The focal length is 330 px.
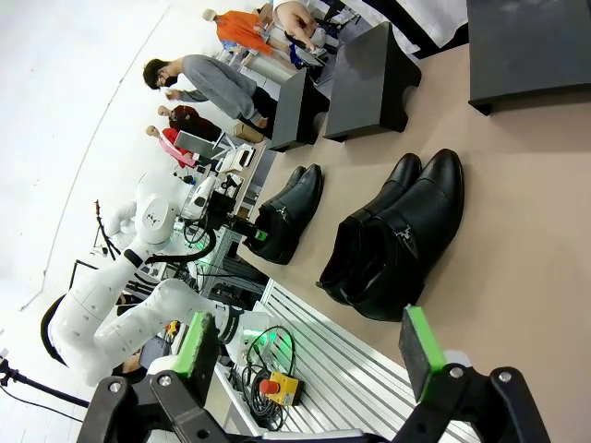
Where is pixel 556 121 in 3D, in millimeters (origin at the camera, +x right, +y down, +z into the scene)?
(346, -142, 332)

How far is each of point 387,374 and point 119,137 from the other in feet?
15.774

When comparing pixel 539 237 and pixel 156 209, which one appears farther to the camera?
pixel 156 209

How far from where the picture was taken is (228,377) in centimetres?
112.2

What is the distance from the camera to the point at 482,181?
0.423 metres

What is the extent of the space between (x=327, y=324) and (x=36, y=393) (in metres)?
4.057

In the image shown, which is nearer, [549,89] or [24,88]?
[549,89]

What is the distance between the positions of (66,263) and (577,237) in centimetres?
506.6

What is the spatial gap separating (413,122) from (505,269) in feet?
1.218

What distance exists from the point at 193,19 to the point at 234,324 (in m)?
5.137

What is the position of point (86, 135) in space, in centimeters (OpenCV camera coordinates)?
(-298.1, -132.1, 396.8)

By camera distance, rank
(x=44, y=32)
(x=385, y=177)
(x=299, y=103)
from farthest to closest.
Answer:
(x=44, y=32), (x=299, y=103), (x=385, y=177)

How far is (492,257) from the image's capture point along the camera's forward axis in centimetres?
37.1

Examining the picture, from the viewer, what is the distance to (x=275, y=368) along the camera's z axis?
3.100ft

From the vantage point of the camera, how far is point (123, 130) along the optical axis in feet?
13.948

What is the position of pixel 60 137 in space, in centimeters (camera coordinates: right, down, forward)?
(-332.5, -127.3, 376.7)

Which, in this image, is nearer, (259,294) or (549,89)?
(549,89)

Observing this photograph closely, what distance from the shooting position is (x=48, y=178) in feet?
12.220

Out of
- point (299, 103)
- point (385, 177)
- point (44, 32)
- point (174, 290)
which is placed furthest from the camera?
point (44, 32)

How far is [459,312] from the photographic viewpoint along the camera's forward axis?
38.4 centimetres

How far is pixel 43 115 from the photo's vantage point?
11.774ft

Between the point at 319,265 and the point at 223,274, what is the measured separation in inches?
57.76

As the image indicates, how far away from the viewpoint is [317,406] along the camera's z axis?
72.9 centimetres
